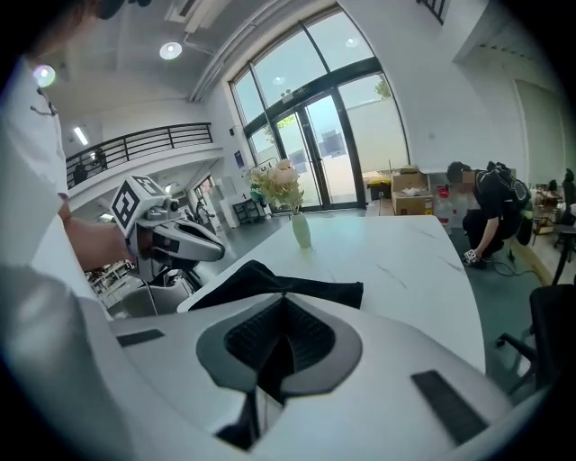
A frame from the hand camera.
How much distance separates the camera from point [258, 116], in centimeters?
Close to 288.8 cm.
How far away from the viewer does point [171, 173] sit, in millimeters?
3688 mm, roughly.
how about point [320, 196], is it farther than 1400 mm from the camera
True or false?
true
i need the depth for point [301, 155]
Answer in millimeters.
Close to 2870 mm.
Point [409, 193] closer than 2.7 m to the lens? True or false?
true
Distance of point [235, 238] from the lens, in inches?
Somewhere near 132.5 in.
